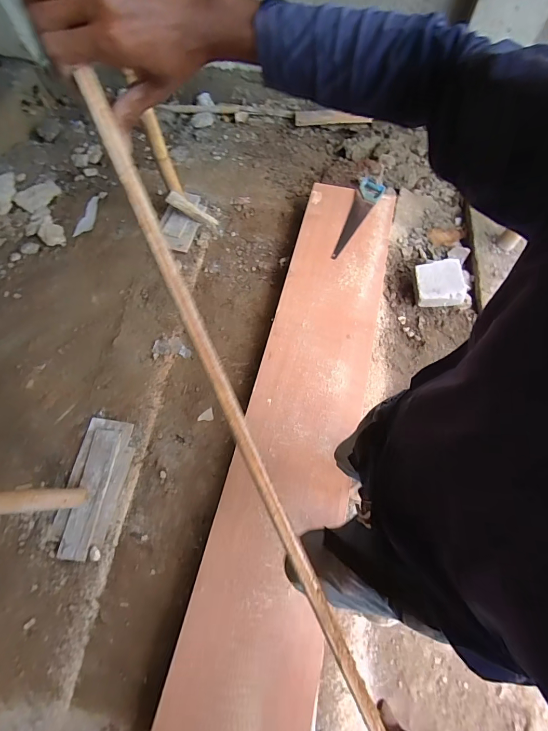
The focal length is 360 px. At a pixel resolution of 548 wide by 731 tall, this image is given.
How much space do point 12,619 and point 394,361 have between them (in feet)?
5.151

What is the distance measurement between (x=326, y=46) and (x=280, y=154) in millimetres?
2001

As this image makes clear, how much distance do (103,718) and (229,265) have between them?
1.597 metres

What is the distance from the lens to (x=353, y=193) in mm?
1669

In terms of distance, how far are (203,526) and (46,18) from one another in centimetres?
136.7

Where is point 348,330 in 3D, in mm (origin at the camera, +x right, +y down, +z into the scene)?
(306, -151, 1430)

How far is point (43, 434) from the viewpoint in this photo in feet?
4.893

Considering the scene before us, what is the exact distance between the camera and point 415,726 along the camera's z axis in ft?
3.590

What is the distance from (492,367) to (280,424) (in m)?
0.995

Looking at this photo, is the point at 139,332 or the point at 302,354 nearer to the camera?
the point at 302,354

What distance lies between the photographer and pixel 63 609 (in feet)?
4.313

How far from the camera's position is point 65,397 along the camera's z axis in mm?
1532

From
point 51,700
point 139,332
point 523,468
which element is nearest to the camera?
point 523,468

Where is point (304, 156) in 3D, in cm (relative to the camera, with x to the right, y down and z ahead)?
(18.9, -127.4, 203.2)

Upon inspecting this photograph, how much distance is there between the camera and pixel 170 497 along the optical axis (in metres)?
1.399

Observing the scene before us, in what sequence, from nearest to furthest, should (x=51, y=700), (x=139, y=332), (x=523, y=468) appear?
(x=523, y=468)
(x=51, y=700)
(x=139, y=332)

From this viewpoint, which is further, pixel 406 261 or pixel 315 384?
pixel 406 261

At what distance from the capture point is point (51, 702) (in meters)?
1.239

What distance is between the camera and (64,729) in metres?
1.212

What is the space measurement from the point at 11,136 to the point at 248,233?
1531 millimetres

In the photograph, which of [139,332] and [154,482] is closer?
[154,482]

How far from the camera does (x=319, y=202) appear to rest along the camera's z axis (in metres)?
1.678

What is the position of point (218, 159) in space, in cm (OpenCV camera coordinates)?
(-32.2, -122.0, 201.1)
